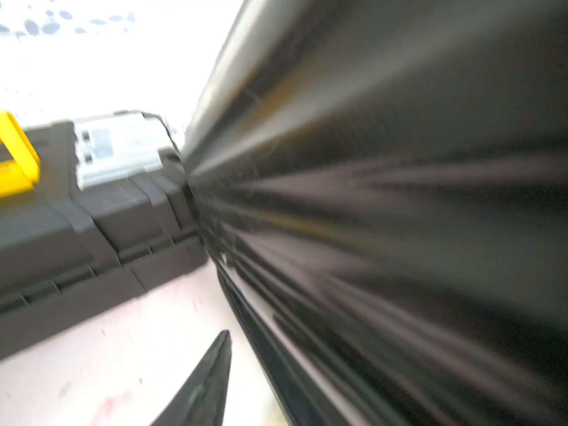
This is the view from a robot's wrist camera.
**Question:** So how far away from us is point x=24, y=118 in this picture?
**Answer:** about 34.2 centimetres

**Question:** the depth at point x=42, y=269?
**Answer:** about 24.0 centimetres

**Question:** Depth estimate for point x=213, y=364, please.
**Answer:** about 7.5 centimetres

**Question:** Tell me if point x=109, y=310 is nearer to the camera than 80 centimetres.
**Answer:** yes

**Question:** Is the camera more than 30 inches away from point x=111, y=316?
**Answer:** no

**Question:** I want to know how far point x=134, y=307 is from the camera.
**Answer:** about 36.1 centimetres

